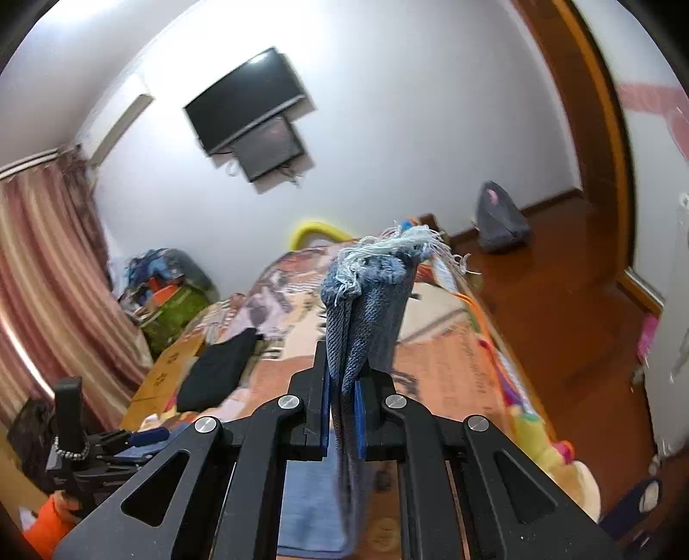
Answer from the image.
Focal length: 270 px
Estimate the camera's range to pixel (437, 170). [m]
1.48
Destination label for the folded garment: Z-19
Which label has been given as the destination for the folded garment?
Z-19
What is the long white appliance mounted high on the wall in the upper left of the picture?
An air conditioner
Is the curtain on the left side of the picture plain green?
No, the curtain is striped in reddish-brown and beige tones rather than plain green.
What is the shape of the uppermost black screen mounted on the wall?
The uppermost black screen is rectangular.
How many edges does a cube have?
Twelve edges
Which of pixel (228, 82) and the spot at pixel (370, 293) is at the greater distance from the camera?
pixel (228, 82)
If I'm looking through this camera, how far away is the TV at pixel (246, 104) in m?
1.32
